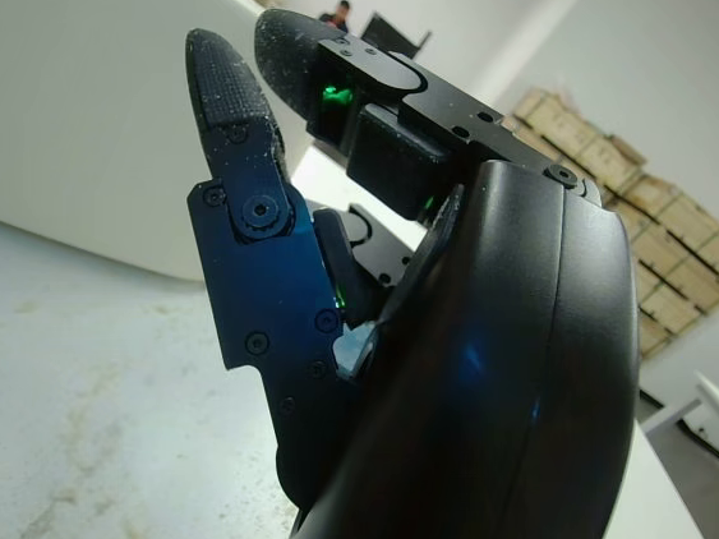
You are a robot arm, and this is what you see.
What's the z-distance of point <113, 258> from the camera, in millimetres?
249 mm
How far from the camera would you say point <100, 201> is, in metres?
0.224 m
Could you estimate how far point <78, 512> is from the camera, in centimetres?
15.8 cm
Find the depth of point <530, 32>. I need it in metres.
2.993 m
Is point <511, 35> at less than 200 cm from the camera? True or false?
false
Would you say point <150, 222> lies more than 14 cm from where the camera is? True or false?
true
